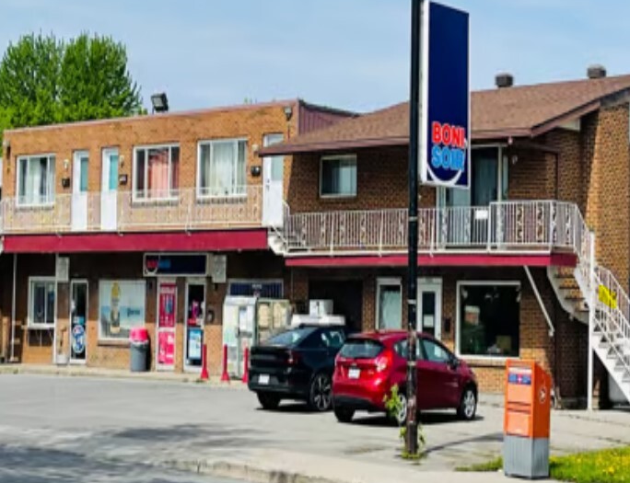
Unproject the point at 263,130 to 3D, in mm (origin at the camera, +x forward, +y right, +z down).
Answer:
(35688, -1385, -3021)

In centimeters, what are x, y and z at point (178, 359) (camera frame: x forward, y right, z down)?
(3762, -387, 334)

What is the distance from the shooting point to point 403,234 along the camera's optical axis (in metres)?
31.2

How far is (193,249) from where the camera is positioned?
1413 inches

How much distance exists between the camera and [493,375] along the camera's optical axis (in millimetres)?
30176

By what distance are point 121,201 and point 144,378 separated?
5.81 m

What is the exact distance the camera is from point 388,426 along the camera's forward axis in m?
23.7

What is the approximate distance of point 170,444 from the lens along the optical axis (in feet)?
67.9

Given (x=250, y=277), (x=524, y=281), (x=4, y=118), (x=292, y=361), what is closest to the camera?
(x=292, y=361)

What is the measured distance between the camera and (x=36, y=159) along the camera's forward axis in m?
42.6

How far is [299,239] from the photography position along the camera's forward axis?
3339cm

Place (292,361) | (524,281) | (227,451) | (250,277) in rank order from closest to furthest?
(227,451)
(292,361)
(524,281)
(250,277)

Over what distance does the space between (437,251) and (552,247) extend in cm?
273

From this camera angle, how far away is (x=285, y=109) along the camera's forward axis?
35.2m

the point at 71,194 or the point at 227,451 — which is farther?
the point at 71,194

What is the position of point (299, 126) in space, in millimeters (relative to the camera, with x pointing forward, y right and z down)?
(34870, -403, -3052)

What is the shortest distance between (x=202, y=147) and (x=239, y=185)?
1.94 metres

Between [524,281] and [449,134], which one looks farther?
[524,281]

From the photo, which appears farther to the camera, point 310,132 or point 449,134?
point 310,132

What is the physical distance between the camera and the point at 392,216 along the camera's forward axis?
31.5 meters

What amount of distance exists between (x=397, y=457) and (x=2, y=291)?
26238 mm

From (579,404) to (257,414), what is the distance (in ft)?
27.5

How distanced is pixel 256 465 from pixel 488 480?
312cm
